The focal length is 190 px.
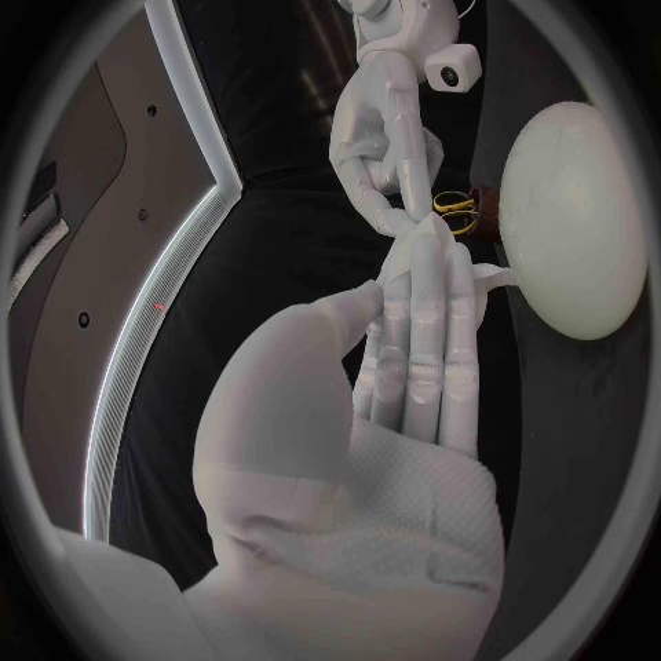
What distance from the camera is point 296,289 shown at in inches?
31.08

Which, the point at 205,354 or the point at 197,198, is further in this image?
the point at 197,198

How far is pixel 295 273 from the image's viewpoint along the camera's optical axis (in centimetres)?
82.6

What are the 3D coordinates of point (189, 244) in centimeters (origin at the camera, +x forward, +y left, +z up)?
(98.9, 96.0, 47.1)

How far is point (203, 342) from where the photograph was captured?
31.08 inches

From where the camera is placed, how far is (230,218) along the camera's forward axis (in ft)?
3.798

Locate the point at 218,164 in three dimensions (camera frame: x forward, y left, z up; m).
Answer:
(1.002, 0.829, 0.974)

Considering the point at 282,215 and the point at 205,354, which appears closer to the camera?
the point at 205,354

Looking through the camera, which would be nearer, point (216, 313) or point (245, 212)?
point (216, 313)

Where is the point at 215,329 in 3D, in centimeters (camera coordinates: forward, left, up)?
(80.0, 56.4, 0.9)

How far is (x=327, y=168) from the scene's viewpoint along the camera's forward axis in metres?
1.057

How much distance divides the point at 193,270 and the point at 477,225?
1.430 meters

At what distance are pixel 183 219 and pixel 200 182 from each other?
9.58 inches

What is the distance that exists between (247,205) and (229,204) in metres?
0.176

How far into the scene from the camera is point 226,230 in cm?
110.4

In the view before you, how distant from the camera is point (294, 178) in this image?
1.130 metres

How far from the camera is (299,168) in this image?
1.088m

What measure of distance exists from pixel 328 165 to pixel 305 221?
0.394 meters

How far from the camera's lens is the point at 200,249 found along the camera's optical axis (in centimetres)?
106.8

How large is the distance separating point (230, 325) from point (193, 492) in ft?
2.012

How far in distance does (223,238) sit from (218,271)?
254mm
